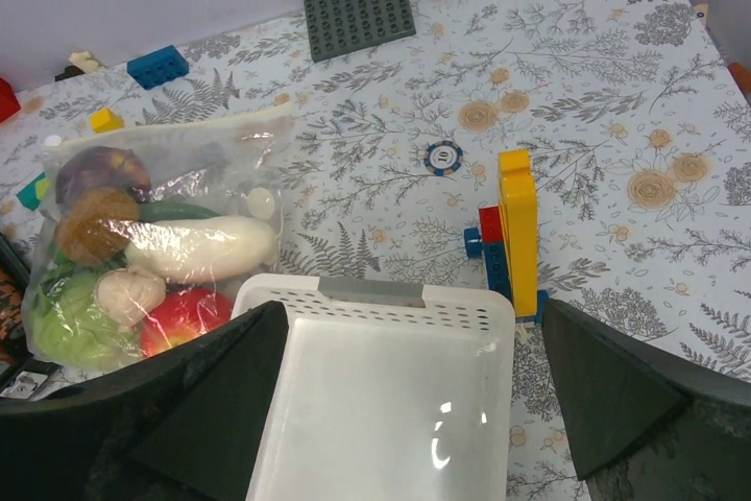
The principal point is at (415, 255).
Relative to the camera, what is the 3D location of the white radish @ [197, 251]? Give three values in millimetres along the axes x right, y down, z forward.
(-181, -4, 375)
Provide the 3D position vector of the food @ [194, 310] in the camera's frame, axes x right, y down, z forward, in millimetres.
(-181, 45, 369)
